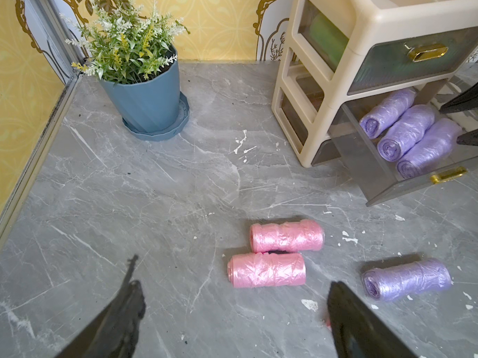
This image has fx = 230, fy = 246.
If the picture were rotated 90 degrees to the right, would the potted plant sit above or below the gold handle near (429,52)? -> Above.
If x were measured rightward from the left edge, which of the potted plant and the image centre would have the higher x, the centre or the object? -> The centre.
A curtain is lowered over the photo from its top edge. Which of the lilac roll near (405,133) or the potted plant gets covered first? -> The potted plant.
Which half of the picture (right or left) would you mask so that the lilac roll disappears? -> Right.
